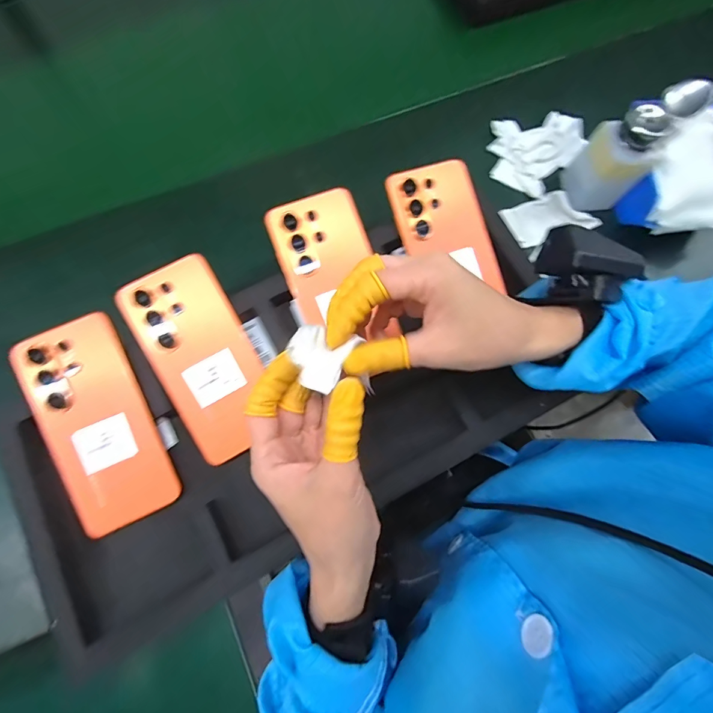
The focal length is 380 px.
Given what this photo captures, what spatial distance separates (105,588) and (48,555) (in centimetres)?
5.0

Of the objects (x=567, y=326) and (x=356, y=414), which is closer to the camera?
(x=356, y=414)

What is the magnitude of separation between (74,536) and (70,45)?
0.764m

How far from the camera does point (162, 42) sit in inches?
26.15

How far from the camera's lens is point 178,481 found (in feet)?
1.039

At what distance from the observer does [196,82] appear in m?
0.701

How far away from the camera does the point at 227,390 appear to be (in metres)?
0.325

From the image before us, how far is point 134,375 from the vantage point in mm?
318

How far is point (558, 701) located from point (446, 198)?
1.146ft

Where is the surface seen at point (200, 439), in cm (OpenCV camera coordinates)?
(-13.3, 7.1, 32.1)

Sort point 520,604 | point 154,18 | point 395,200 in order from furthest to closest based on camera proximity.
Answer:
point 154,18 → point 395,200 → point 520,604

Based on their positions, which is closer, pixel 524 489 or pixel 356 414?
pixel 356 414

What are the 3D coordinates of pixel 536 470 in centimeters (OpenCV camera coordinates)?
(15.6, 9.8, 32.6)

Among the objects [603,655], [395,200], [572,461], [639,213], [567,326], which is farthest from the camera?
[639,213]

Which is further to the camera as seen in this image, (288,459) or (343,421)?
(288,459)

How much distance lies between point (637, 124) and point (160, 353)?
0.471 meters

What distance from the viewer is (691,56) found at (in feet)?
1.587

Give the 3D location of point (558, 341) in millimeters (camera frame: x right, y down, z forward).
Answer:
(128, -10, 239)

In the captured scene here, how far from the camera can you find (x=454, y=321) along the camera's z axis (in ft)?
0.718

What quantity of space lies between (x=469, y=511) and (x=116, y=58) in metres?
0.891

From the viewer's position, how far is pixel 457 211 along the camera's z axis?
35.0 cm

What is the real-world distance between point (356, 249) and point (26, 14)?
0.704 m

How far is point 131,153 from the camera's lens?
708 millimetres
